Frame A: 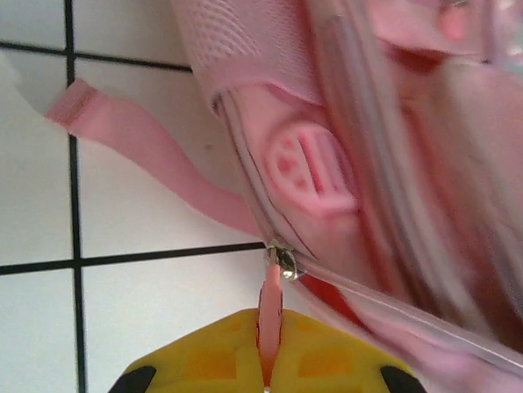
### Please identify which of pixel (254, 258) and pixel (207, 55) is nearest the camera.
Pixel (207, 55).

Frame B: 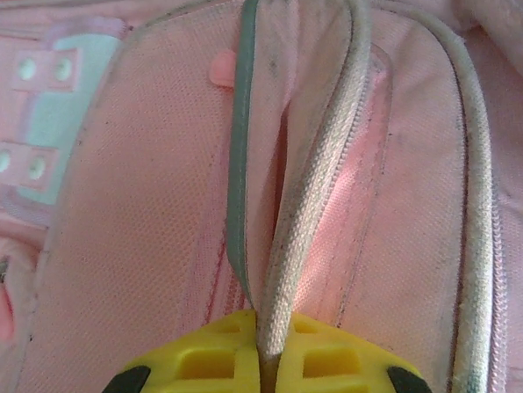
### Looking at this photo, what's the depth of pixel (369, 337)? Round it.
9 cm.

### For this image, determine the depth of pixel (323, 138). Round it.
8 cm.

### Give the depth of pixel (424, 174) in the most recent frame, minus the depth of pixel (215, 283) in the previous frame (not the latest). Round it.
-8 cm.

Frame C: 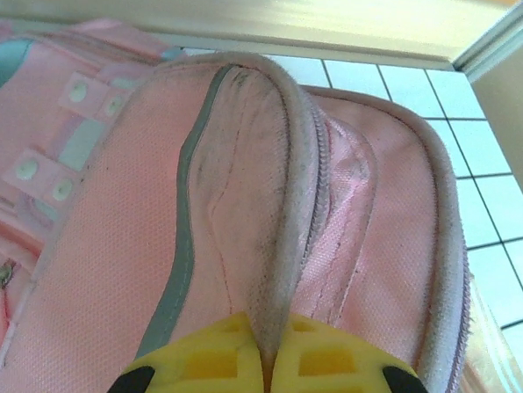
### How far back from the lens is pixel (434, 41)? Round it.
59 cm.

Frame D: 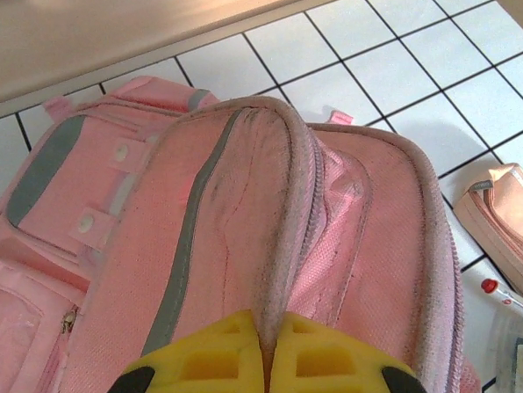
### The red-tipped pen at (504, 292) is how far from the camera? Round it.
37 cm.

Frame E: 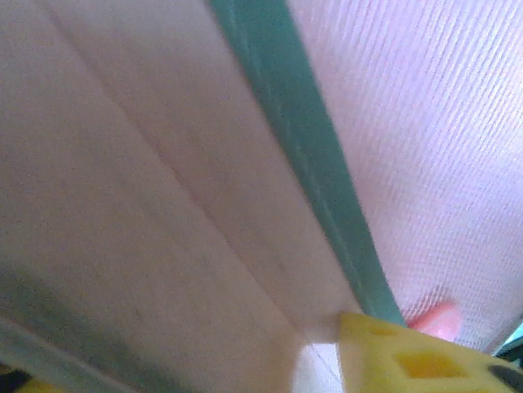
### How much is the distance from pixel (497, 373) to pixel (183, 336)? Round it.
6 cm.

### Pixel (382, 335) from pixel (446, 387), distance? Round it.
2 cm.

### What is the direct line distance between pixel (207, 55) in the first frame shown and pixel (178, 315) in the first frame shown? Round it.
13 cm.

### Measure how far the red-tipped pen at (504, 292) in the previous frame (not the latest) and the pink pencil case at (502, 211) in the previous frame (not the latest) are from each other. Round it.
9 cm.

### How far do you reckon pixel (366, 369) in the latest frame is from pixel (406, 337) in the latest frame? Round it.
1 cm.

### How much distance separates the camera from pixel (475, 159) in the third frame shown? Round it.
54 cm.

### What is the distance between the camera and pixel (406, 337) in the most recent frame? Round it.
8 cm.

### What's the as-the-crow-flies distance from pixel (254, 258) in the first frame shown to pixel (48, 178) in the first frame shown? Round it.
11 cm.

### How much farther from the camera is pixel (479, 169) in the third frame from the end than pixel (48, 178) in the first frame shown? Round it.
37 cm.

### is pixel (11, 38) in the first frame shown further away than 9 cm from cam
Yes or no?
Yes.

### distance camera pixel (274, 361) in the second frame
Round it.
7 cm.

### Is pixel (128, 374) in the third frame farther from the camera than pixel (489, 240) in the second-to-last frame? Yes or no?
No.

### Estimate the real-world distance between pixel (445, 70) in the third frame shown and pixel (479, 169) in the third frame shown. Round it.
21 cm.

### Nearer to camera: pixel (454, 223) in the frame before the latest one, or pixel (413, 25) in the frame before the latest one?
Pixel (454, 223) in the frame before the latest one.

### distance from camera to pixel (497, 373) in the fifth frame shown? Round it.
6 cm.

